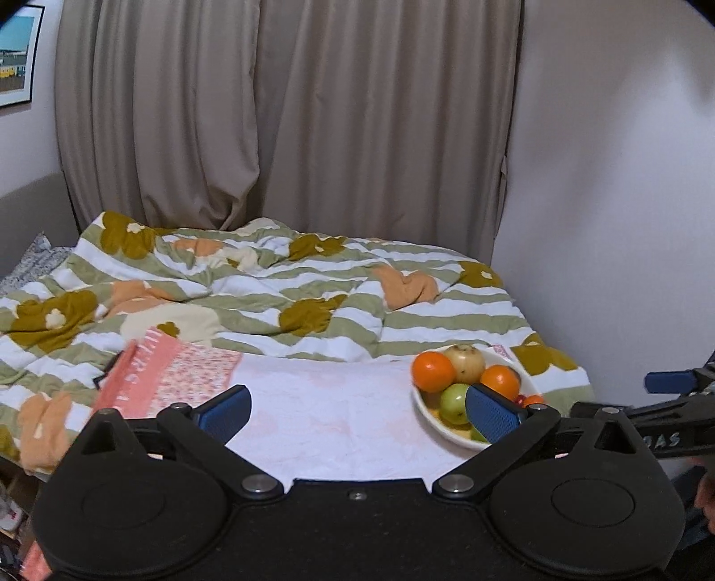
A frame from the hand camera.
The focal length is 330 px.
[request] Please tell me the depth of the point at (130, 193) as seen from the camera. Tell me briefly.
[reply] I'd say 1211mm.
[request] Identify the one closer to the camera: the point at (231, 98) or the point at (577, 218). Tell me briefly.
[reply] The point at (577, 218) sits closer.
[request] Is the point at (499, 244) at a shallower depth than the point at (94, 307)?
[reply] nope
[request] Depth reading at the point at (130, 70)? Tell me briefly.
[reply] 899mm, roughly.
[request] What's the camera's distance to the point at (233, 272)? Tell me briefly.
[reply] Its depth is about 1012mm.
[request] Not the pixel distance, the real one: how far is the point at (499, 244) from the point at (231, 98)? Tell me briefly.
[reply] Straight line: 1320mm.
